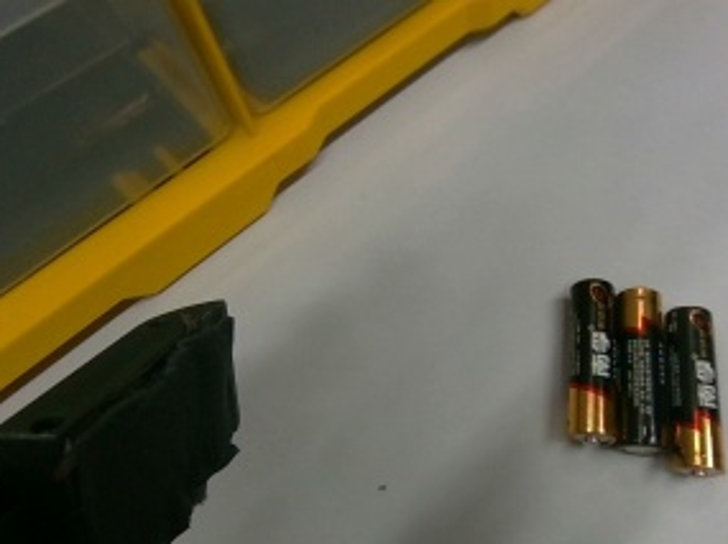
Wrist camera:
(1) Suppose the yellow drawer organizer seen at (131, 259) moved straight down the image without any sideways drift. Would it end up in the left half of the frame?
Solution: yes
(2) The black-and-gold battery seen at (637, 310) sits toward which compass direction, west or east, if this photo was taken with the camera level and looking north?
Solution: east
